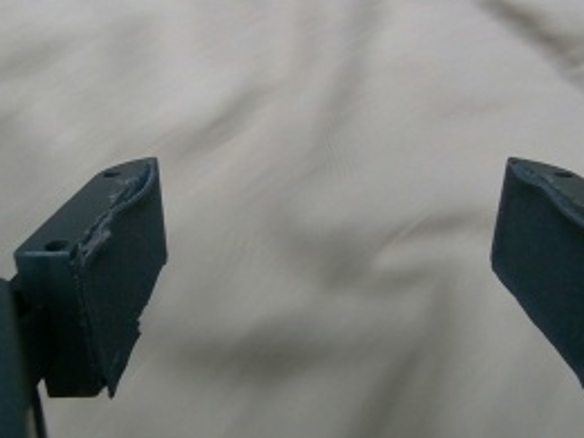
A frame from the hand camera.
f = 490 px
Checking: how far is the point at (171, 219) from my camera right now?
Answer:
161 millimeters.
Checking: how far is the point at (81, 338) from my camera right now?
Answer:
73 millimeters.
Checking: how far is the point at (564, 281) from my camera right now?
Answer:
83 millimeters.
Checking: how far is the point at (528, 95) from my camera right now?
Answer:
173 millimeters.
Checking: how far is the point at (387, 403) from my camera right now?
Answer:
133 millimeters.
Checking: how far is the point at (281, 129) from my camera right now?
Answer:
173 millimeters.
